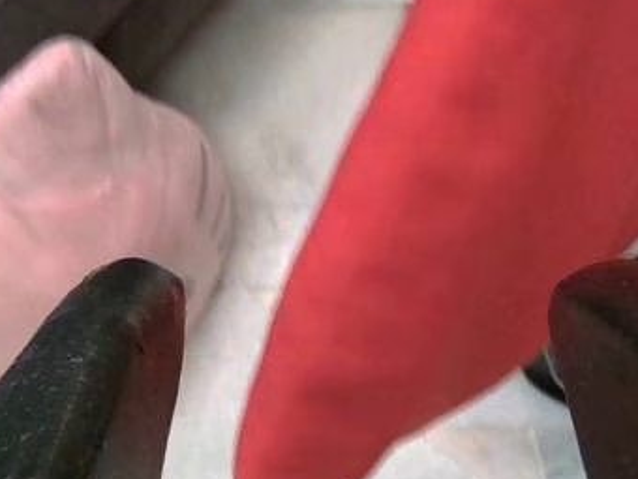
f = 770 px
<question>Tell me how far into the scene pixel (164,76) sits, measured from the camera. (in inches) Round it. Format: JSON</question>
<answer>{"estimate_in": 34}</answer>
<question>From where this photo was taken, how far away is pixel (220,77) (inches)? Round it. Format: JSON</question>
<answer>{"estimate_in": 33}</answer>
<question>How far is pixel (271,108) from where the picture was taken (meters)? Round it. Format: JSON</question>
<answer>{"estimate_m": 0.83}</answer>
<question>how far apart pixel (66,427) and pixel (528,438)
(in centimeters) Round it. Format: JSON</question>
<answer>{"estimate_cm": 68}</answer>
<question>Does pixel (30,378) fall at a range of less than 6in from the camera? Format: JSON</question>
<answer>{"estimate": true}</answer>
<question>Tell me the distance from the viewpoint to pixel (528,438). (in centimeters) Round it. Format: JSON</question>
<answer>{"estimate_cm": 68}</answer>
